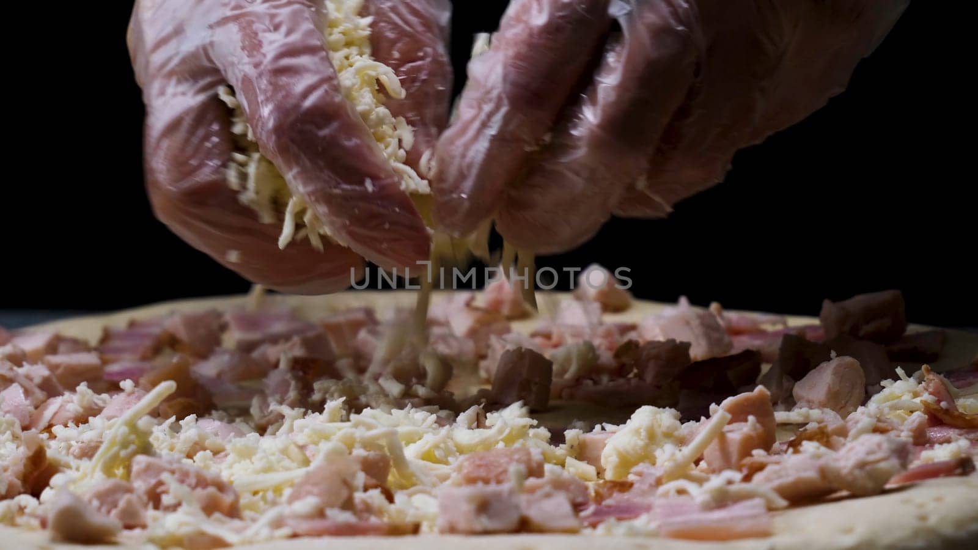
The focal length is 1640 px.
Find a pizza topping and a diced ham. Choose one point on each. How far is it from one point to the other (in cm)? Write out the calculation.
Pizza topping: at (687, 330), depth ≈ 48.6 cm
Diced ham: at (713, 520), depth ≈ 32.9 cm
Difference across the image ≈ 3.6 cm
Depth difference = 48.6 - 32.9 = 15.7 cm
Total distance = √(difference across the image² + depth difference²) = √(3.6² + 15.7²) = 16.1 cm
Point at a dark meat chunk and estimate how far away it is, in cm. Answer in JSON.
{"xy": [867, 316], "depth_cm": 47.1}
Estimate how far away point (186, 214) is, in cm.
41.5
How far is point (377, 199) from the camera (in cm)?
39.2
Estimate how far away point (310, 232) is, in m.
0.41
